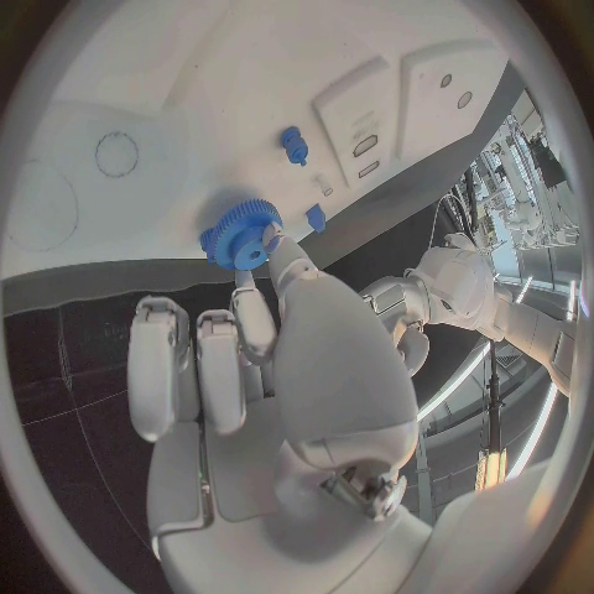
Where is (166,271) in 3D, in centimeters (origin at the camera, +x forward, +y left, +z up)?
(18.2, 16.2, 2.7)

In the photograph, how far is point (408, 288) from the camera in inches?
7.42

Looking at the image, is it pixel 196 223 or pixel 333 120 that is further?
pixel 196 223

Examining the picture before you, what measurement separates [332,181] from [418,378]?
1.295 meters

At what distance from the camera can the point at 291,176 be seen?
13.8 cm

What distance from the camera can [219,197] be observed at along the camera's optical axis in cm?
12.1

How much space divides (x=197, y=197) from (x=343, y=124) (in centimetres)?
11.7

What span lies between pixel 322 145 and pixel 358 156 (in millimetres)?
42

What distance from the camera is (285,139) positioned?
96 millimetres

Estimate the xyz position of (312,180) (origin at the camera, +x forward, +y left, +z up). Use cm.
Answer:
(15.5, -2.2, 9.6)

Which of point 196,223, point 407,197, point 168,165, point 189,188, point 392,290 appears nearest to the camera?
point 168,165

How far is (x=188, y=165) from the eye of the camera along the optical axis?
81 mm

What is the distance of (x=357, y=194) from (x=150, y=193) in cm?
24.4

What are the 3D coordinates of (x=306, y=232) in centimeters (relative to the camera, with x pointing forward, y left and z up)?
(27.5, -2.6, 8.9)

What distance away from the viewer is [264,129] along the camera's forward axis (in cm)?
8.5

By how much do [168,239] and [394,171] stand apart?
0.281 m

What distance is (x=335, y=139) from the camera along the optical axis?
104 mm

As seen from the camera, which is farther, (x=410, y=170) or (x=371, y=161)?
(x=410, y=170)

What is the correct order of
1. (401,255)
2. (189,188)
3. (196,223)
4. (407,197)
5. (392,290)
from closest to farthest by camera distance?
(189,188) → (196,223) → (392,290) → (407,197) → (401,255)

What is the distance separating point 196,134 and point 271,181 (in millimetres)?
77

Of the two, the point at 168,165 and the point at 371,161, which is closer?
the point at 168,165

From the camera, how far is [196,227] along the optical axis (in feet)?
0.449

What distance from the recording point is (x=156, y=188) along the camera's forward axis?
0.080 metres
